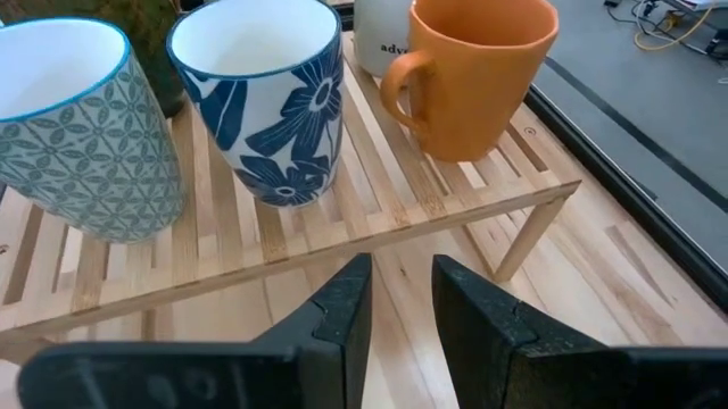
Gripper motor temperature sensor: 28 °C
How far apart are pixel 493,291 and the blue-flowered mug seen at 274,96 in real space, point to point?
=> ~13.3 cm
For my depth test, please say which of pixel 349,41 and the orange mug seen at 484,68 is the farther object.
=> Pixel 349,41
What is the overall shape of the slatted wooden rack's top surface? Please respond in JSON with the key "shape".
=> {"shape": "rectangular"}
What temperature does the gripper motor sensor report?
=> 28 °C
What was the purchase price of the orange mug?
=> The photo cannot show its price.
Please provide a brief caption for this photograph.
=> Cups on a slatted wooden rack
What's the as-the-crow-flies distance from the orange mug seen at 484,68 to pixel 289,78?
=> ~11.1 cm
